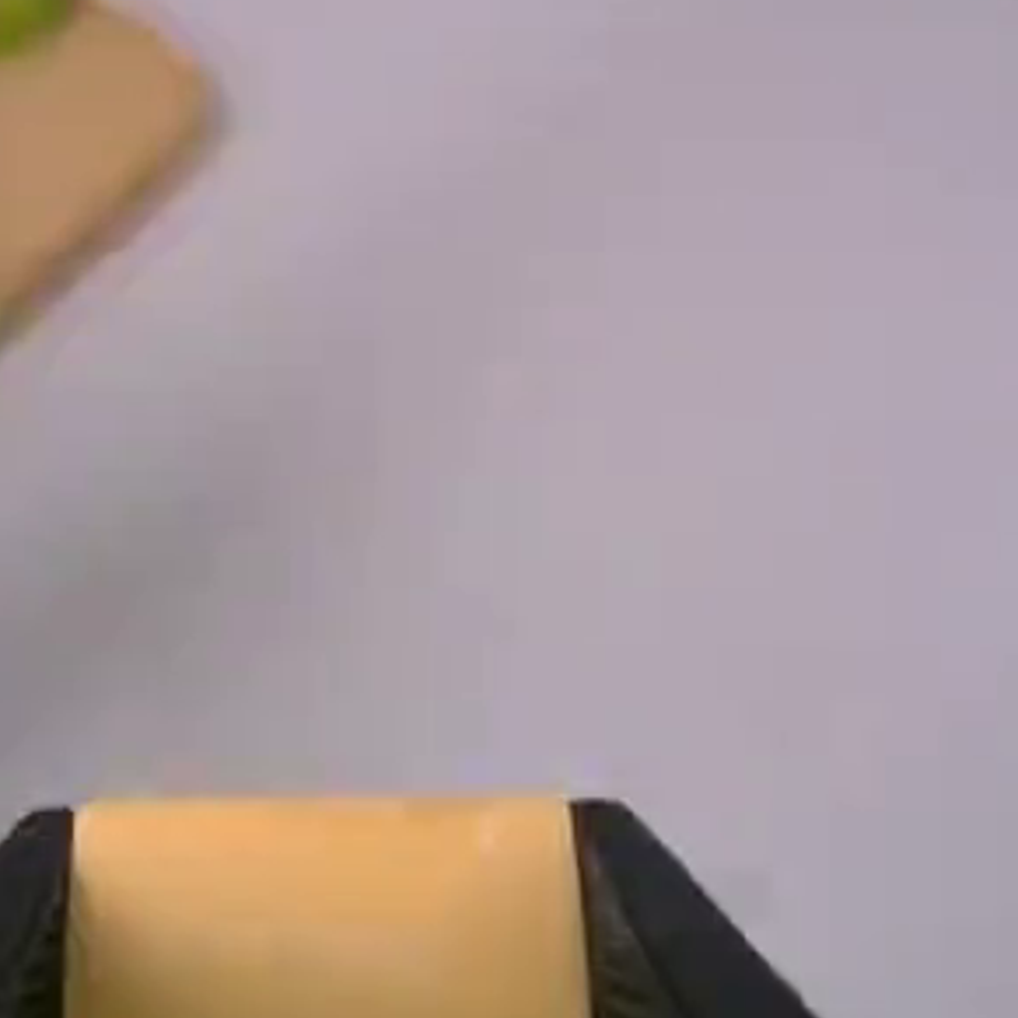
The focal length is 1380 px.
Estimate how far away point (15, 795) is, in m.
0.377
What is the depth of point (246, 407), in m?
0.420
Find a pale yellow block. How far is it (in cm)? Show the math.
Position in the image: (330, 995)
Opposite edges: (68, 1002), (585, 1002)
Span in pixels = 585 - 68 = 517 px
Physical span: about 3.0 cm
Depth = focal length * physical span / span in pixels = 1380 * 3.0 / 517 = 8.0 cm
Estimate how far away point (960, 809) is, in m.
0.271
